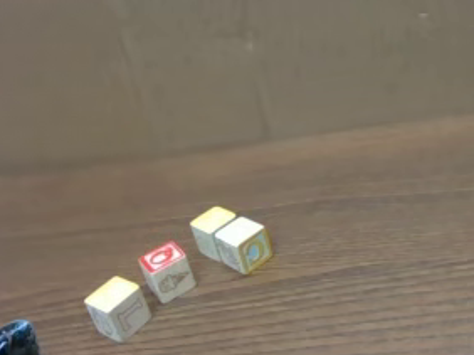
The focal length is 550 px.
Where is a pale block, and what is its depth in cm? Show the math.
Position in the image: (165, 266)
Edges: (156, 249), (179, 295)
Size in pixels = sqrt((179 - 156)**2 + (295 - 249)**2) = 51 px
Actual size ~ 4.0 cm
Depth = focal length * actual size / size in pixels = 550 * 4.0 / 51 = 43.1 cm
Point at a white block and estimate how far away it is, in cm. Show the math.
Position in the image: (217, 216)
Edges: (201, 251), (218, 207)
Size in pixels = sqrt((218 - 201)**2 + (251 - 207)**2) = 47 px
Actual size ~ 3.9 cm
Depth = focal length * actual size / size in pixels = 550 * 3.9 / 47 = 45.6 cm
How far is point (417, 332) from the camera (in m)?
0.339
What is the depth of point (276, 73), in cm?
62.5
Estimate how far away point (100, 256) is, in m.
0.501
